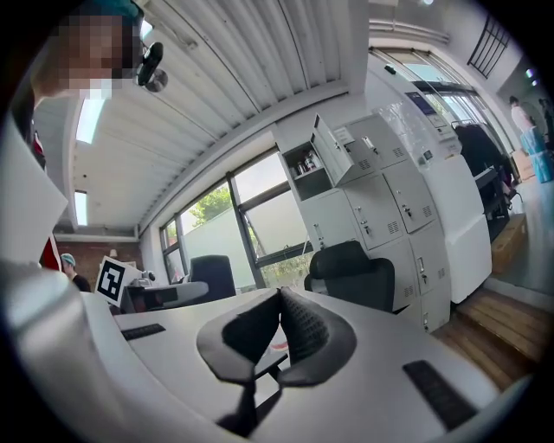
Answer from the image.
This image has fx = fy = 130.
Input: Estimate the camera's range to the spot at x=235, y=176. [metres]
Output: 2.121
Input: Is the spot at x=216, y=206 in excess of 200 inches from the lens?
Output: No
